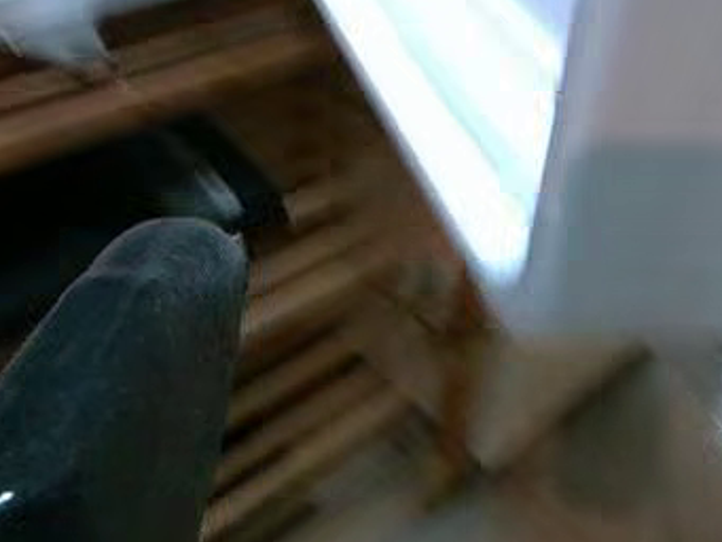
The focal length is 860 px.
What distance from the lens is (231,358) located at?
3.97 inches

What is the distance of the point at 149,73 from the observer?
1.351ft

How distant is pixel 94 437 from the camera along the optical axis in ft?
0.216

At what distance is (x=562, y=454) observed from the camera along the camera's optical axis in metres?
0.999

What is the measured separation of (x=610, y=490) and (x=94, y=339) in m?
0.979

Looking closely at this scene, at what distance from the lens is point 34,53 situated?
392 mm

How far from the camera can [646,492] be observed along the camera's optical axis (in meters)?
0.969

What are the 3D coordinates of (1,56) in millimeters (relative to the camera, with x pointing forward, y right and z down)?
(394, -159, -97)

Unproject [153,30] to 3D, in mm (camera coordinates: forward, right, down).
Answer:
(432, -103, -121)

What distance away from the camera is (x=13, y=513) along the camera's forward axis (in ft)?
0.199

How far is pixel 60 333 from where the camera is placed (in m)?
0.074

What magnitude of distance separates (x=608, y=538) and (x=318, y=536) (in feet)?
1.030

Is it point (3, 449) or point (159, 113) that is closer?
point (3, 449)

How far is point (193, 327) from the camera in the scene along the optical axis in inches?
3.34

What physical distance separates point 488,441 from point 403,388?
0.119m

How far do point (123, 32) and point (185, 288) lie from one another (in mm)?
372

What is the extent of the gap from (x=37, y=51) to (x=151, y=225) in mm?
335

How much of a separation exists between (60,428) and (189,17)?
406mm

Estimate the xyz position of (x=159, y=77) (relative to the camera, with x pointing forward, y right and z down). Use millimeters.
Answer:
(410, -94, -92)
